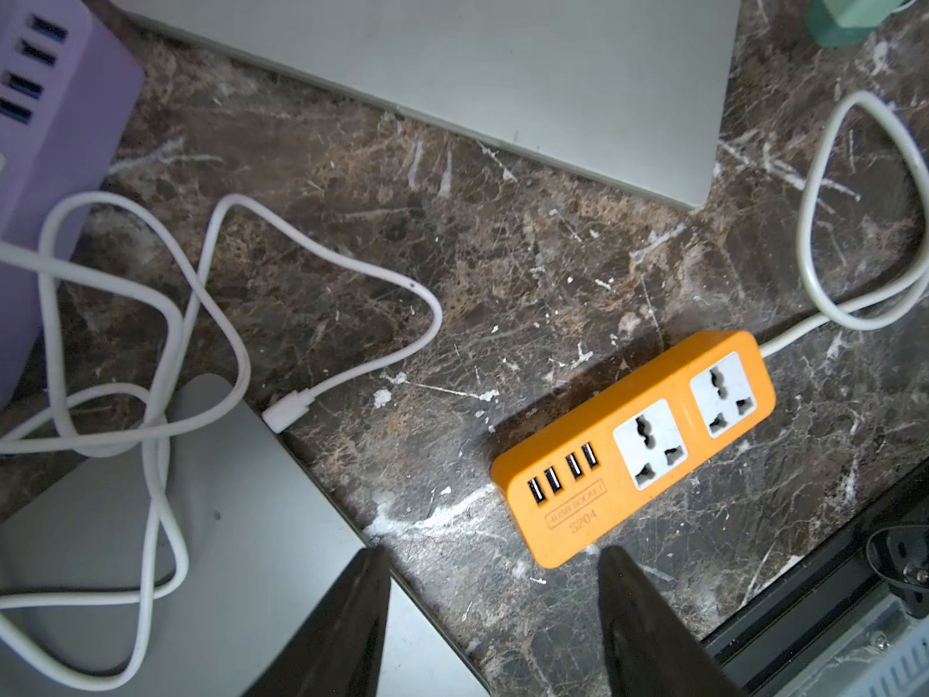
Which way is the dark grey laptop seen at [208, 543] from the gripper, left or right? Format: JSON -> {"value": "left"}
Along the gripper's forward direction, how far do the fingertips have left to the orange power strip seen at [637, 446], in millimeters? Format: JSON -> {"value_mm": 94}
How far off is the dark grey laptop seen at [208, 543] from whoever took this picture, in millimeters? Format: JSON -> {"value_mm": 171}
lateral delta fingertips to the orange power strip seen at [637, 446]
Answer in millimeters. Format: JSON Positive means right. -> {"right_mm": 75}
